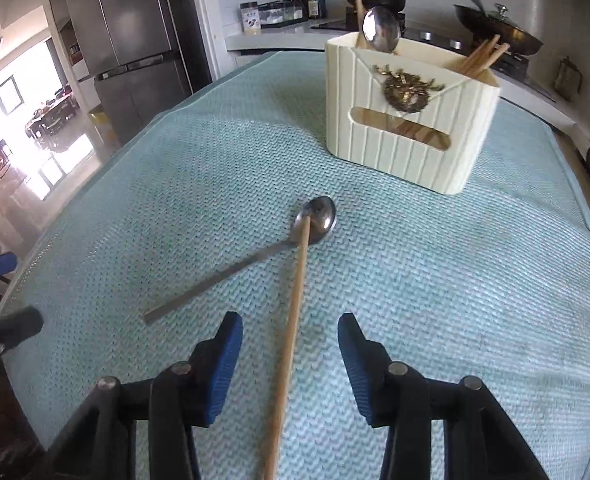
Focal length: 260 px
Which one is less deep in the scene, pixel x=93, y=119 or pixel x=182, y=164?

Pixel x=182, y=164.

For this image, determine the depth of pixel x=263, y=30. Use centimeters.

~62.9 cm.

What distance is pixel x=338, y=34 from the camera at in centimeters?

~51.5 cm.

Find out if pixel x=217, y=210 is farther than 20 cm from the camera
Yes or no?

Yes.

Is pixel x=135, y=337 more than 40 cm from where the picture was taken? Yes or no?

No.

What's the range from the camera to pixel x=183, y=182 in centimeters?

~27.3 cm.

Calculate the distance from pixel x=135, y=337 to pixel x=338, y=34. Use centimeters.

~73.7 cm.

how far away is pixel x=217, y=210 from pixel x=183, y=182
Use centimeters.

~7.2 cm.

